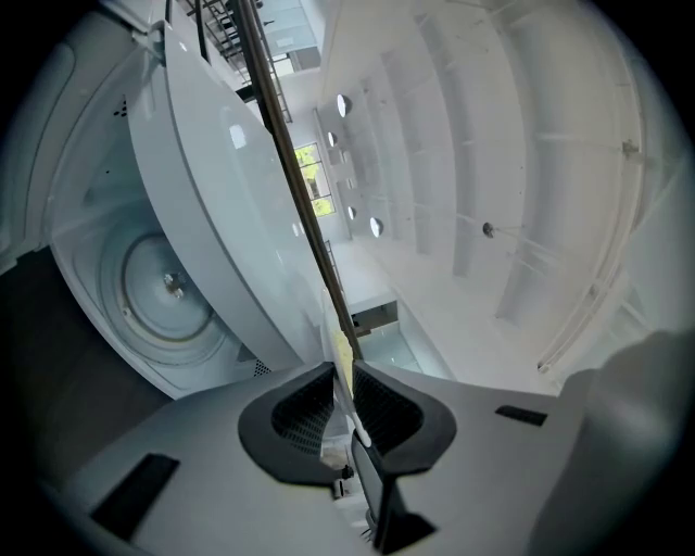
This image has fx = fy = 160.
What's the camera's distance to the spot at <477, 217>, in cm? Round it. In this image, the depth of the spot at <477, 217> is roughly 246 cm.
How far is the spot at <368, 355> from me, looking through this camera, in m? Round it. The estimated depth of the spot at <368, 355> from the camera is 4.50 m.
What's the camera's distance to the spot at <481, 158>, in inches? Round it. From the viewpoint of this photo, the spot at <481, 158> is 74 in away.
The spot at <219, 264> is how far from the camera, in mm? The spot at <219, 264> sits 78 mm from the camera.
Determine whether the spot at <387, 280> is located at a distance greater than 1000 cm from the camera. No
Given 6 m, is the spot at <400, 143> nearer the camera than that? Yes
